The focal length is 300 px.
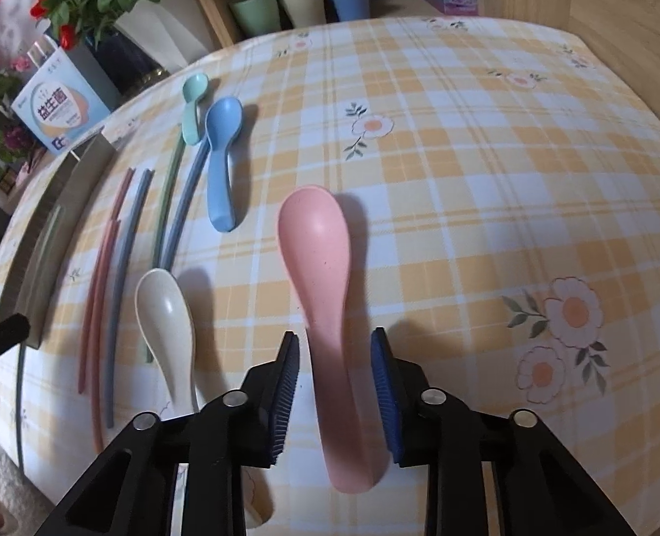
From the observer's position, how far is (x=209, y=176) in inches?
7.46

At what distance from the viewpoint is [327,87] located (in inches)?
9.62

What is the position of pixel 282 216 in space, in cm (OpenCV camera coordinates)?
(-2.5, -2.7, 15.6)

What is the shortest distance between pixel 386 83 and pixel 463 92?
0.221ft

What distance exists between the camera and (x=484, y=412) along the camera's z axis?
10.8 centimetres

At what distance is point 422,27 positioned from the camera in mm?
289

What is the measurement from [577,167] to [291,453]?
9.67 inches

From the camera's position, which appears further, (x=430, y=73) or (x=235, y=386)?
(x=430, y=73)

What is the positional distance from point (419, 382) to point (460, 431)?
24 mm

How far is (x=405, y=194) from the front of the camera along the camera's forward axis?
168 millimetres

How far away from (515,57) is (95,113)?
0.786 meters

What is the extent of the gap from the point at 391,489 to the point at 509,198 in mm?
163

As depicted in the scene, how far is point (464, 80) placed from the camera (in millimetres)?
214

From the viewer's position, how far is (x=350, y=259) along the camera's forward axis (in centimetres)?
14.7

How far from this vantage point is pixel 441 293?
137 millimetres

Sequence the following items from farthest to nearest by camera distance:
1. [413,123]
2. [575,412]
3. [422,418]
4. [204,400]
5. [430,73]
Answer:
[430,73] > [413,123] > [204,400] > [575,412] > [422,418]

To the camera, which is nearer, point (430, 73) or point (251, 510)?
point (251, 510)

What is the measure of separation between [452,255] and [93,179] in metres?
0.388

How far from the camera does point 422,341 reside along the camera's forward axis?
0.129m

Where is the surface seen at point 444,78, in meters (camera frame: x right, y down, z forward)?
(0.102, -0.170, 0.220)

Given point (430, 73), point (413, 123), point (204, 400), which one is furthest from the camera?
point (430, 73)

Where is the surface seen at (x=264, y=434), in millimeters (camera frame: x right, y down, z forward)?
(-17, 43, 69)

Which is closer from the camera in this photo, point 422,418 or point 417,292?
point 422,418
